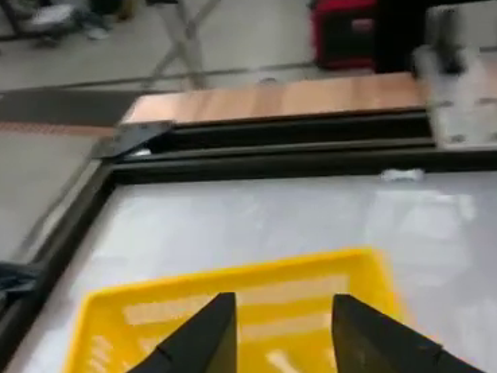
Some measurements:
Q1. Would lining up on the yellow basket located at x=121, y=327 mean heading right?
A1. no

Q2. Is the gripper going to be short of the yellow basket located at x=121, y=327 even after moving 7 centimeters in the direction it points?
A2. yes

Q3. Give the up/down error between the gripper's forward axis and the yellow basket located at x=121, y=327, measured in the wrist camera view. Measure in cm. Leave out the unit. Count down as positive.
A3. 7

